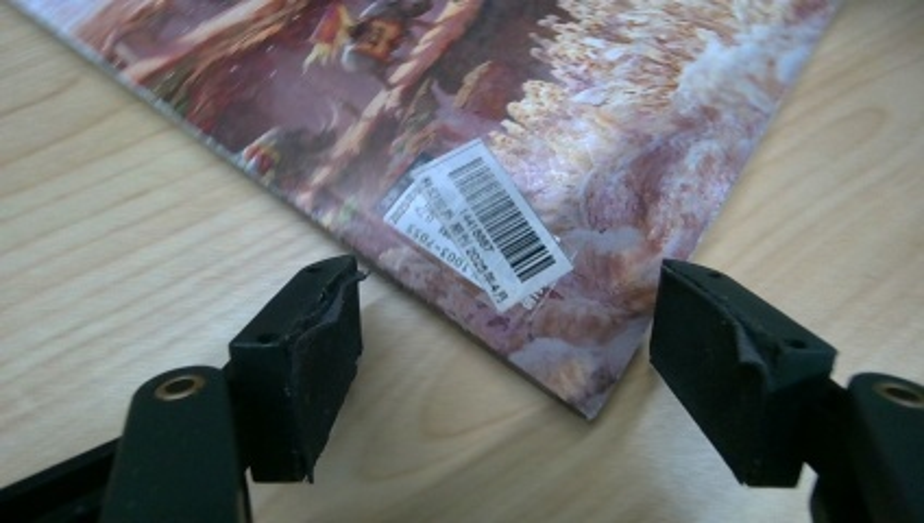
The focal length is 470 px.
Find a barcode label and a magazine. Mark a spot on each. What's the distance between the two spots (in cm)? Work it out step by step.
Barcode label: at (480, 223), depth ≈ 10.9 cm
Magazine: at (458, 140), depth ≈ 11.7 cm
Gap across the image ≈ 2.2 cm
Depth gap = 11.7 − 10.9 = 0.8 cm
Distance = √(gap across the image² + depth gap²) = √(2.2² + 0.8²) = 2.3 cm
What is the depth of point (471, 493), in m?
0.094
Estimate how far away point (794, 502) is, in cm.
8.5
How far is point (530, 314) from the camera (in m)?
0.104
